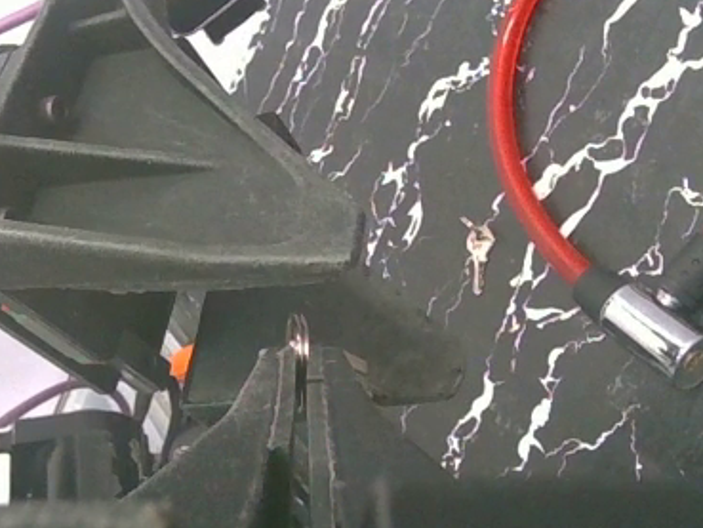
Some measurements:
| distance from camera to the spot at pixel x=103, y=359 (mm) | 200 |
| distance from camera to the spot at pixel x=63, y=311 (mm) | 186 |
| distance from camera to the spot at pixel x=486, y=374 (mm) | 401 |
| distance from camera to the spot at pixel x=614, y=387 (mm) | 348 |
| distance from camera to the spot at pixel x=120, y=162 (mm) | 164 |
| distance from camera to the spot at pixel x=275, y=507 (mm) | 79 |
